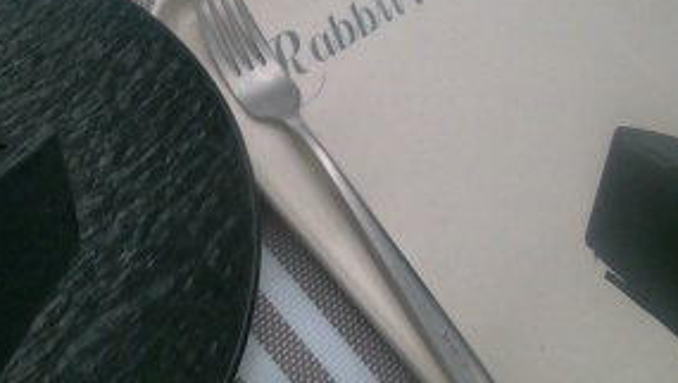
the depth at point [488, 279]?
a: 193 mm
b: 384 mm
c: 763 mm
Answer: a
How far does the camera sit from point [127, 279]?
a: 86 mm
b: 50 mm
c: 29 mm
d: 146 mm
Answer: d
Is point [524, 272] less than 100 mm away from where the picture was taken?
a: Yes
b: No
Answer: b
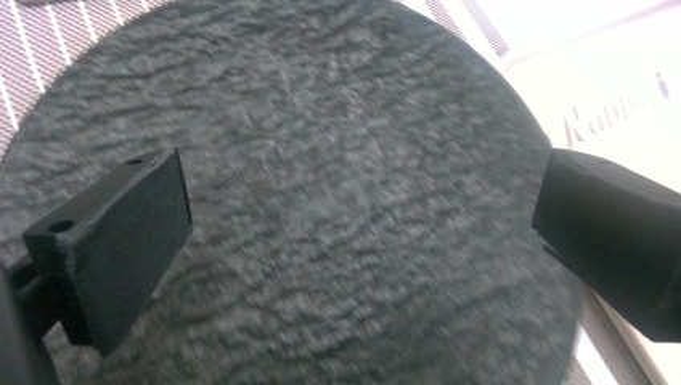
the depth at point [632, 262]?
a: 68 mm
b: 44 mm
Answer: a
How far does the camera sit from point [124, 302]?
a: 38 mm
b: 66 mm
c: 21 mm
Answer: b
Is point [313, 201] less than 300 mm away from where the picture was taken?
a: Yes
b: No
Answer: a
